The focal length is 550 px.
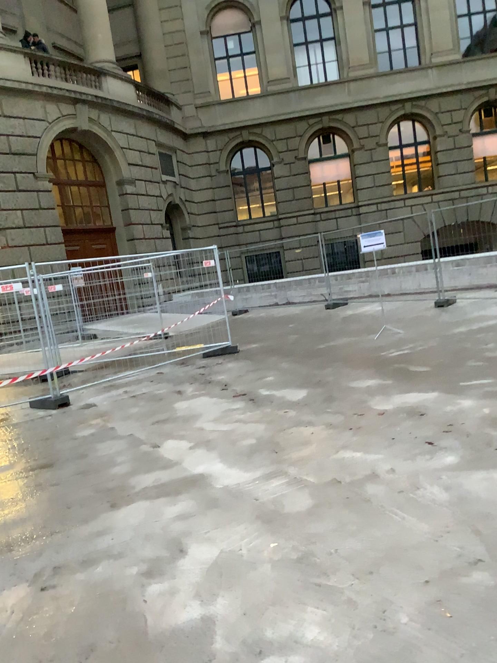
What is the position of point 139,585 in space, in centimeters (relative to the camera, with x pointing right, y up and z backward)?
(-51, -124, -261)

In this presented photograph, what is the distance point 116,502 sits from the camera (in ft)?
12.1

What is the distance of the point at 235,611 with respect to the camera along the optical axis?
7.56ft

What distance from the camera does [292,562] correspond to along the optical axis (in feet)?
8.62

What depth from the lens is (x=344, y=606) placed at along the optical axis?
7.30 ft

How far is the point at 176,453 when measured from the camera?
4.59 meters

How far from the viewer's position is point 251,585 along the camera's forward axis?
248cm

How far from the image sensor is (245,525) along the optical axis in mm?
3082

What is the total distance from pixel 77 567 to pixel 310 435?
2.19 meters

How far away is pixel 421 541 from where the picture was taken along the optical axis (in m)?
2.62

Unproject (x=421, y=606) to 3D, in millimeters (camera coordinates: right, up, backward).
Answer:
(682, -1100, -2146)

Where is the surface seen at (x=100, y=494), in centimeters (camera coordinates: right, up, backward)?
(-104, -121, -389)

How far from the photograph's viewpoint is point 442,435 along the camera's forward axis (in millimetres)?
4004

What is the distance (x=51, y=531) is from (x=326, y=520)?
5.62 ft
